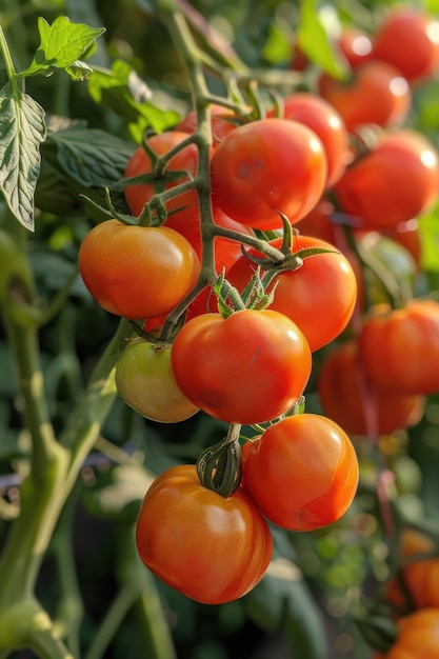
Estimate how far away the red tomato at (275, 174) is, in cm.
39.1
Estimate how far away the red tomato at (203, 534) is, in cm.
35.5
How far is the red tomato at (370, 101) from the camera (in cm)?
73.1
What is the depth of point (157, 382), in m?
0.35
